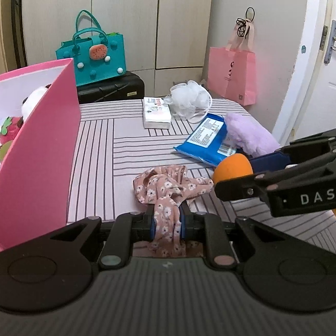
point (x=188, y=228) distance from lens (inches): 4.0
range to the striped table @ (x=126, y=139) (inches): 10.9
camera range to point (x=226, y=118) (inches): 9.5
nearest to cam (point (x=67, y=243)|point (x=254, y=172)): point (x=67, y=243)
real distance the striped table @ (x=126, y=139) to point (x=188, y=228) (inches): 8.0
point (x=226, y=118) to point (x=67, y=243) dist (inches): 9.2
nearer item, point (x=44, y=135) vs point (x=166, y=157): point (x=44, y=135)
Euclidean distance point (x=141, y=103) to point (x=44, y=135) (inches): 10.0
